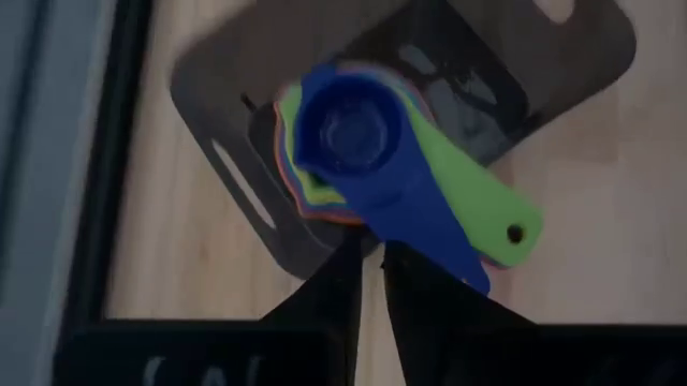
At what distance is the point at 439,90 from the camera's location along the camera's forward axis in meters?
0.24

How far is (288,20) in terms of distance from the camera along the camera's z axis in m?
0.26

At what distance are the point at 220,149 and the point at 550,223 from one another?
0.23 metres

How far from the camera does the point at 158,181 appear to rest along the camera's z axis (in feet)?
0.82

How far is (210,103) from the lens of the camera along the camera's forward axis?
0.831ft

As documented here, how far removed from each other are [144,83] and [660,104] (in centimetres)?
36.2

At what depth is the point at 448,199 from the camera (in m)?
0.16

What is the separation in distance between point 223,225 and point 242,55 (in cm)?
12.6

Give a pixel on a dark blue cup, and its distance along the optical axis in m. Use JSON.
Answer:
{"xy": [349, 133], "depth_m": 0.160}

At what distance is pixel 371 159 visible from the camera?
15.7 centimetres

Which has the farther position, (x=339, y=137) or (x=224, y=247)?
(x=224, y=247)

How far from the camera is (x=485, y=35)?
243 millimetres

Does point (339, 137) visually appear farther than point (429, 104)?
No

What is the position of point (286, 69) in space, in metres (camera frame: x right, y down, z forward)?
(-0.043, -0.092, 0.252)

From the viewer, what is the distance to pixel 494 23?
24.4 centimetres

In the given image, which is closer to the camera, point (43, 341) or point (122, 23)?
point (43, 341)

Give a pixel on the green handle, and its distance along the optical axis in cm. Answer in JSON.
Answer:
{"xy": [472, 204], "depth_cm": 16.1}

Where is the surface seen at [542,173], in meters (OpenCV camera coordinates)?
(0.131, -0.015, 0.229)

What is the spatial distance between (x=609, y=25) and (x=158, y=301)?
0.36m
